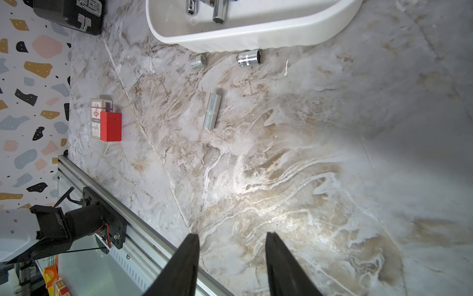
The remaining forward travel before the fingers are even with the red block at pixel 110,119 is 278 mm.
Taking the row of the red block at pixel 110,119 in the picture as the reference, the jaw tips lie below it.
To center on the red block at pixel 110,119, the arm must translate left.
